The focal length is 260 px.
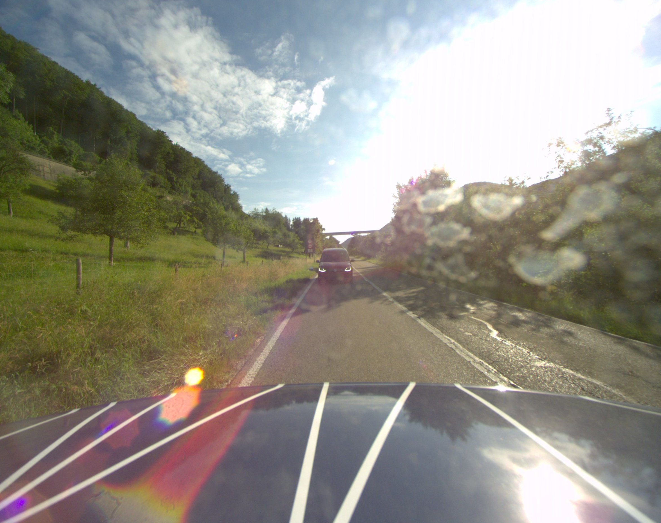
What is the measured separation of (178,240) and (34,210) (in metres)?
13.9

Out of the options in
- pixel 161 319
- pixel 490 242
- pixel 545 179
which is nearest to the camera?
pixel 161 319

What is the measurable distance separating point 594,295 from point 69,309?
13703 mm

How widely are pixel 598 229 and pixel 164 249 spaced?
29980mm

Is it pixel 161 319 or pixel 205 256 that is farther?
pixel 205 256

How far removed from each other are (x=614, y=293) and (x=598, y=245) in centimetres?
120

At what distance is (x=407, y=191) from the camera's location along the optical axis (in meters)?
20.7

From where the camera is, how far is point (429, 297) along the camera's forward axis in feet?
29.7

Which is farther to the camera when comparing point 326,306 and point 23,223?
point 23,223

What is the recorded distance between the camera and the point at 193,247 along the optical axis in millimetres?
32059

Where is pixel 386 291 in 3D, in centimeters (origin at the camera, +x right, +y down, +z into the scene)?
(232, 123, 1064)

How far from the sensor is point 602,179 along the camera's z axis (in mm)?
9454

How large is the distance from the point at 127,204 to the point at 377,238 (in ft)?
142

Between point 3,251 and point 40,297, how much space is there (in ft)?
34.2

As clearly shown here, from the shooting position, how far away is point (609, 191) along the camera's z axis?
30.9 feet

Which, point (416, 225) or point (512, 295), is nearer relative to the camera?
point (512, 295)

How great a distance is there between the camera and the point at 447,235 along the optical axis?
676 inches

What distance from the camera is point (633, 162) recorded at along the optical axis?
9500mm

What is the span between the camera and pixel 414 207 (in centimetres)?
1993

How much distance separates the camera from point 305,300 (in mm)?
9090

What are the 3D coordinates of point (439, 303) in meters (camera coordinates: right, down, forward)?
(3.40, 1.31, 8.06)

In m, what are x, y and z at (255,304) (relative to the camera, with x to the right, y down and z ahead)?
(-2.28, 1.30, 7.73)

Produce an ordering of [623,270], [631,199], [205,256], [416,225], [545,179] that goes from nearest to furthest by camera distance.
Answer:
[623,270] < [631,199] < [545,179] < [416,225] < [205,256]
